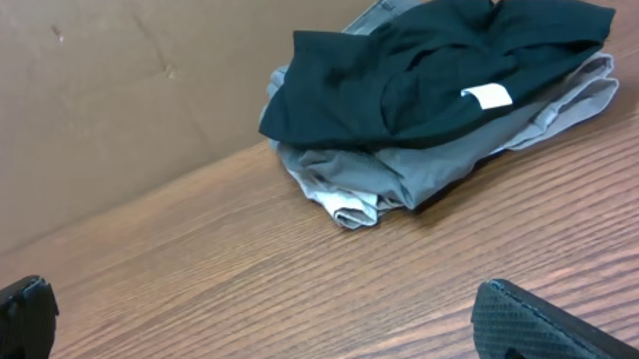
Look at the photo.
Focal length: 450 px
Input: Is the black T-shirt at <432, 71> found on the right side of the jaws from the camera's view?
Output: yes
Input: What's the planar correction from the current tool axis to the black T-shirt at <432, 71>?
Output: 15 centimetres to the right / 4 centimetres down
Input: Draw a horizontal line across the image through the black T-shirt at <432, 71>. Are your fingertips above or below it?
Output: below
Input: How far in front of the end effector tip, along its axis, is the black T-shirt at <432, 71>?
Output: roughly 31 centimetres
